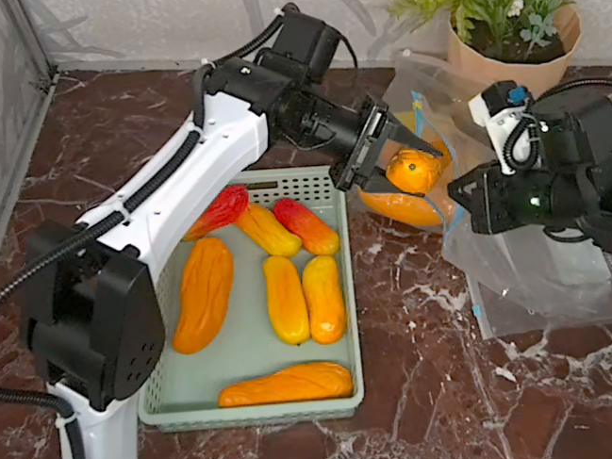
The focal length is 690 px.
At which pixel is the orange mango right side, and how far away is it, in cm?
(322, 282), 91.4 cm
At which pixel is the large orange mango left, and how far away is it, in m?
(206, 276), 0.905 m
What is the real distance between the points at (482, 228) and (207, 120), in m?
0.28
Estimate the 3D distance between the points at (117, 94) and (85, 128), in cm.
8.4
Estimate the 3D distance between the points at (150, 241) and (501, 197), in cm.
34.3
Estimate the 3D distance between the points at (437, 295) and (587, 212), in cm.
41.7
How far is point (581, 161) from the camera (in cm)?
59.5
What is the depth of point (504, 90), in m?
0.69
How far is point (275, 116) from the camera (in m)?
0.63
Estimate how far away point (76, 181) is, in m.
1.08
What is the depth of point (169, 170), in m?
0.54
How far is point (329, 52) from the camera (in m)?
0.72
